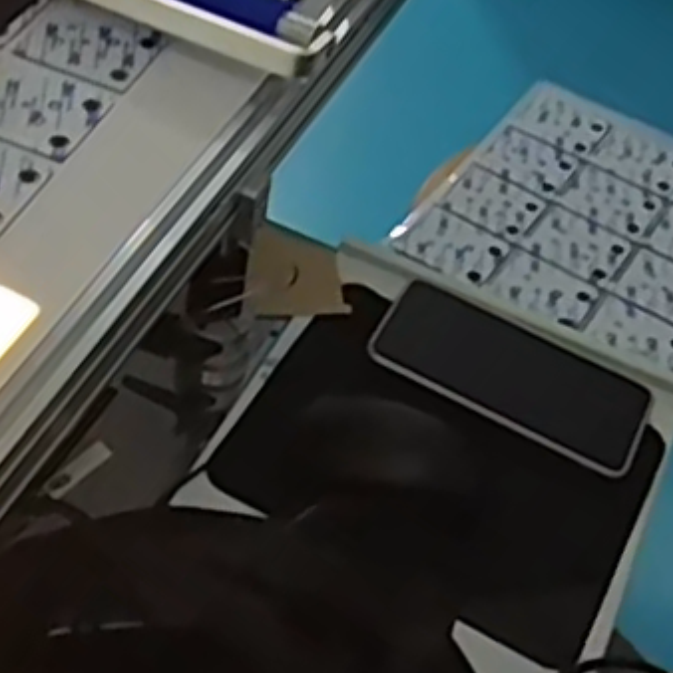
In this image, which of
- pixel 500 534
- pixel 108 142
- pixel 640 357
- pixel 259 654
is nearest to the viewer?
pixel 259 654

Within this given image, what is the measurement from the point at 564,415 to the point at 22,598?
328mm

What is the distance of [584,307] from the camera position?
83.0 cm

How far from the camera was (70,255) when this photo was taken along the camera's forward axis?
0.50 metres

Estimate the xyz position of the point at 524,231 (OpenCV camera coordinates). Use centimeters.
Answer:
(13.8, -7.7, 87.5)

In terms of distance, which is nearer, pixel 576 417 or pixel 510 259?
pixel 576 417

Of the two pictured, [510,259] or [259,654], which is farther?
[510,259]

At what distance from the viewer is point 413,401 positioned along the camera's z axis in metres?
0.67

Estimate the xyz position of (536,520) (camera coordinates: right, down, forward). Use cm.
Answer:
(10.8, 10.0, 63.6)

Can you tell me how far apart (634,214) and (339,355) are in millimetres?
318

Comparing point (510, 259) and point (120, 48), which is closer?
point (120, 48)

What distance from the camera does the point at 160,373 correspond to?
71.1 centimetres

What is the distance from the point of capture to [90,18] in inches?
24.27

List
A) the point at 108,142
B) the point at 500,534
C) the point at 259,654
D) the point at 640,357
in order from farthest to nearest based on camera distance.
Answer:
the point at 640,357
the point at 500,534
the point at 108,142
the point at 259,654

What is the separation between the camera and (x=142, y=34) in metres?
0.61

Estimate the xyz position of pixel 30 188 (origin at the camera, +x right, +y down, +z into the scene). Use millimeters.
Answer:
(-142, -69, 530)

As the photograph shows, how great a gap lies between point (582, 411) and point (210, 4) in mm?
307

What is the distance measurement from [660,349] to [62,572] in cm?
47.5

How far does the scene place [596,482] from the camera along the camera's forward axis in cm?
65.7

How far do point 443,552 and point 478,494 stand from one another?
44 mm

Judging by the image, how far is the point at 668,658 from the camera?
2350mm

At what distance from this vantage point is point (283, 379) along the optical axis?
680 mm

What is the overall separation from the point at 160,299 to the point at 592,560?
27.7cm
